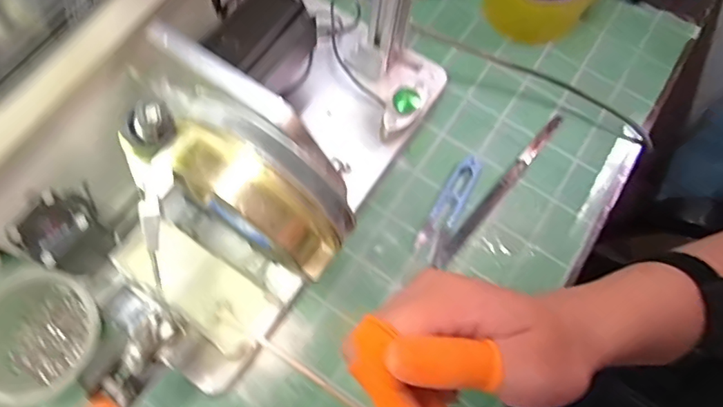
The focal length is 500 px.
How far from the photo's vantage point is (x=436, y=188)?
46.2 cm

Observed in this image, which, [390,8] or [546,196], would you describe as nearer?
[390,8]

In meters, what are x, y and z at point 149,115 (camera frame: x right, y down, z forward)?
(-0.099, -0.041, 0.226)

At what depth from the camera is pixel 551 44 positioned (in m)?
0.502

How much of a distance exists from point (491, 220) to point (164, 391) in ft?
1.014

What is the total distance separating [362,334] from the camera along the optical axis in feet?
0.743

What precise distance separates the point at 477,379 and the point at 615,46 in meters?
0.429

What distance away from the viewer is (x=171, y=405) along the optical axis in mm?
390

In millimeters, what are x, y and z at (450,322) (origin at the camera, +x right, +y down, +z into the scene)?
(40, 54, 232)

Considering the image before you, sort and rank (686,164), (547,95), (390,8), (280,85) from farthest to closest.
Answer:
(686,164) > (547,95) > (280,85) > (390,8)

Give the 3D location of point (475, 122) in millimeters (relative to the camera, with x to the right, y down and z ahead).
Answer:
(106, -76, 478)

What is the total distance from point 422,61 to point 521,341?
0.310m

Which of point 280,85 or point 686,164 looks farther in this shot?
point 686,164

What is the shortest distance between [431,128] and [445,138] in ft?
0.053

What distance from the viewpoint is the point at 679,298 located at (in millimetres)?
311

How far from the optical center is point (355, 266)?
0.431m

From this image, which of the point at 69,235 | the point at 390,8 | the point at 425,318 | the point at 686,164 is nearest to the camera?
the point at 425,318

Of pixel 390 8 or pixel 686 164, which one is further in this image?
pixel 686 164

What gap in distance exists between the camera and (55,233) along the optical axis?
31.4 centimetres

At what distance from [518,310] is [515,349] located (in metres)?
0.021

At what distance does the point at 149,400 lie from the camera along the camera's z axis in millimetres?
390

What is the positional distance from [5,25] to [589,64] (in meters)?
0.488

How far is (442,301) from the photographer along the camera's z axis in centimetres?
23.6
